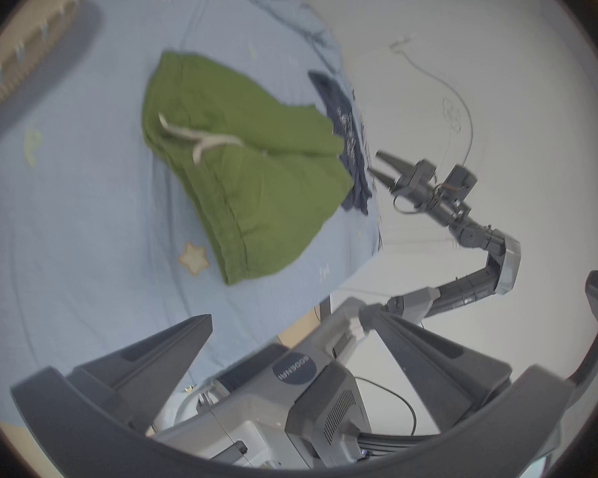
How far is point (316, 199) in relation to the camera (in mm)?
364

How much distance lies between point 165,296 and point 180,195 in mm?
110

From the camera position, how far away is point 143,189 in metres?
0.134

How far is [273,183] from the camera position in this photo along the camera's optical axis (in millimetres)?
243

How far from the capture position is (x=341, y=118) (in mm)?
628

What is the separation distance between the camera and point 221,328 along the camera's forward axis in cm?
19.7

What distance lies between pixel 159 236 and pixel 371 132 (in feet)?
3.753

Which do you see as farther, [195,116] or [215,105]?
[215,105]

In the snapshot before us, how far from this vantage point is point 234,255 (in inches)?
7.86

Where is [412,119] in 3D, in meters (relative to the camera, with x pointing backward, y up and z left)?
(-0.751, 0.659, -0.640)

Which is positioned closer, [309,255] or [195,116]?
[195,116]

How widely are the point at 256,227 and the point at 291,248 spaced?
89mm

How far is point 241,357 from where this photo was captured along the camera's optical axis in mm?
215

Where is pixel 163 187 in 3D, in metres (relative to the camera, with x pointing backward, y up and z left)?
(-0.151, 0.054, 0.145)

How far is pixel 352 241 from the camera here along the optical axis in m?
0.602

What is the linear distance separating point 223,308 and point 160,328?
0.080 m

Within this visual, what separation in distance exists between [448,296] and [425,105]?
100.3 centimetres

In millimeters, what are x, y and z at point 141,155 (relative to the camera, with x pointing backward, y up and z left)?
(-129, 85, 164)

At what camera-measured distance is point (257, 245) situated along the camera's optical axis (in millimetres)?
220

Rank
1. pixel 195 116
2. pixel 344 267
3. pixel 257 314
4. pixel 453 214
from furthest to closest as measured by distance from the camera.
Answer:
pixel 344 267 > pixel 453 214 > pixel 257 314 > pixel 195 116

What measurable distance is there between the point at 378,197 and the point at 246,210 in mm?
925

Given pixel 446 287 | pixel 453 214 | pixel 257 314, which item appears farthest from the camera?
pixel 446 287

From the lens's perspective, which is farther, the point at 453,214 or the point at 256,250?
the point at 453,214
